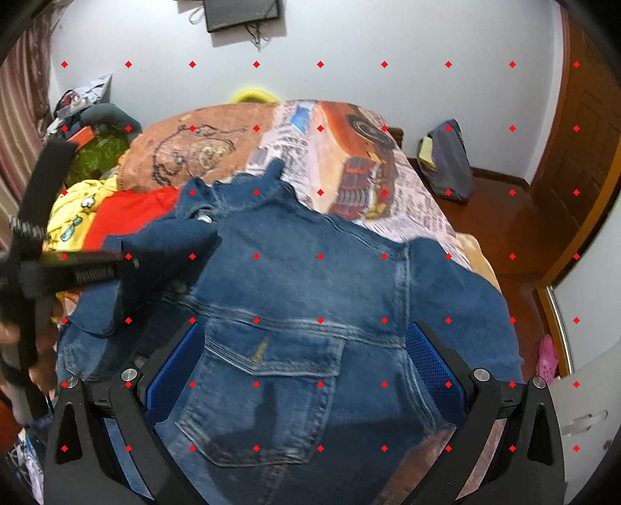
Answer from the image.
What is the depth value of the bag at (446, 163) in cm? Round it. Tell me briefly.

Maybe 109 cm.

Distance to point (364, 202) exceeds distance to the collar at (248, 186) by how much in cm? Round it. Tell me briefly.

Depth difference is 6 cm.

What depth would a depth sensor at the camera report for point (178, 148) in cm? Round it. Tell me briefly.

The camera is 51 cm from point (178, 148).

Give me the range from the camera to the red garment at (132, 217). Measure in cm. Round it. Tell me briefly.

I'd say 41 cm.

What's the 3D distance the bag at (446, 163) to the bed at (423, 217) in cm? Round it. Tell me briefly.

106 cm

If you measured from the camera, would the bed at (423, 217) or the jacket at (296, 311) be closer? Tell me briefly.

The jacket is closest.

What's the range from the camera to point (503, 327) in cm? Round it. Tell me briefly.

Around 20 cm.

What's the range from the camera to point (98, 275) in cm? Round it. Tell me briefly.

The depth is 11 cm.

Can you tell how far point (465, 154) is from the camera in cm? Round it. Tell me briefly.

108 cm, roughly.

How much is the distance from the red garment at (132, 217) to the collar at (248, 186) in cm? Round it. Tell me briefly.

They're about 29 cm apart.

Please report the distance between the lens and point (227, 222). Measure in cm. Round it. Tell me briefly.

Approximately 30 cm.

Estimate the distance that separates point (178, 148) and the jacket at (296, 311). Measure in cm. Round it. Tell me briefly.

That's roughly 53 cm.

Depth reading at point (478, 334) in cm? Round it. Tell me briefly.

19 cm.

